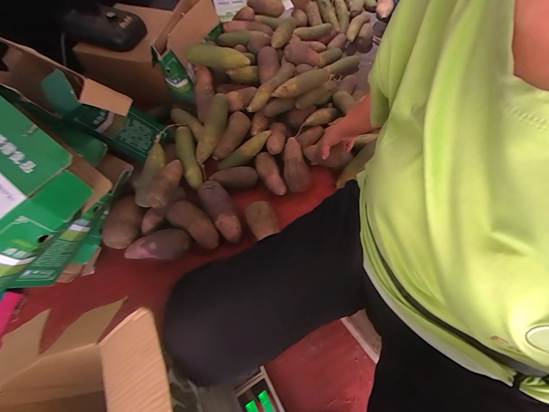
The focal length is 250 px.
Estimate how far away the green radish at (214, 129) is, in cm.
75.9
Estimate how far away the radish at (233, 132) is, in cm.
79.5
